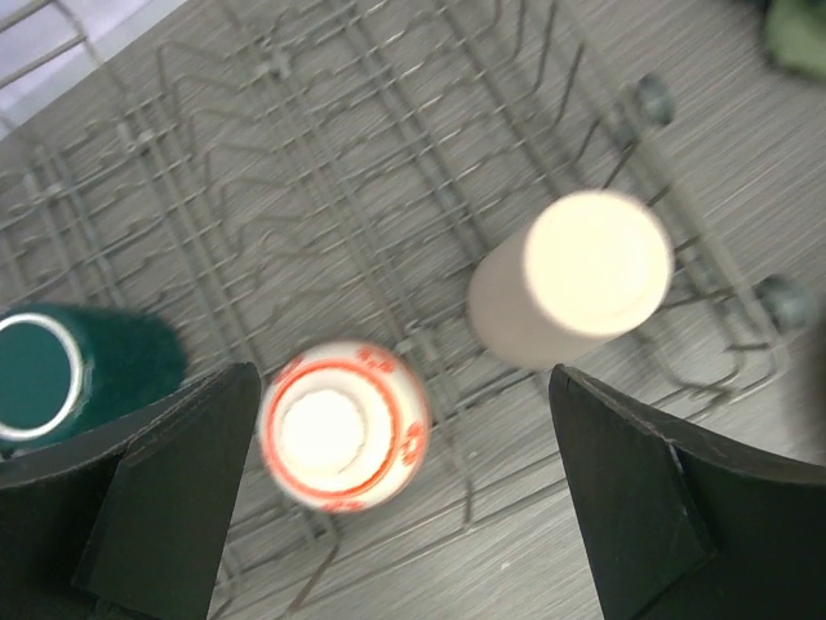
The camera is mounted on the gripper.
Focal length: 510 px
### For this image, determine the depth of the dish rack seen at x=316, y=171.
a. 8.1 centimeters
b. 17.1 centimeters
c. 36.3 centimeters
c.

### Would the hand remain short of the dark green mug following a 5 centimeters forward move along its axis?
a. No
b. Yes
b.

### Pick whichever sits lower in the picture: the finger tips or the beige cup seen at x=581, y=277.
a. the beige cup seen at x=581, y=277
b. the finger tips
b.

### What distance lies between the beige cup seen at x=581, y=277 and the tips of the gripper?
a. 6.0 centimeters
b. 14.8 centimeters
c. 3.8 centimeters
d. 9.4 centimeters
d.

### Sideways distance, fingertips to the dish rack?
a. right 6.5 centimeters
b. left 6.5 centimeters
b.

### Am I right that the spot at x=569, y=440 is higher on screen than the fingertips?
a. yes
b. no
b.

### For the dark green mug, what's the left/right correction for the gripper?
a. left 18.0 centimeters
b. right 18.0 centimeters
a.

